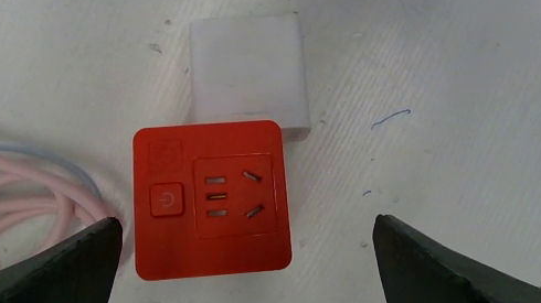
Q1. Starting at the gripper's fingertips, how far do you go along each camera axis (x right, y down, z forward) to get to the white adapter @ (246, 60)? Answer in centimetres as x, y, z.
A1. [-0.3, -6.5, 4.8]

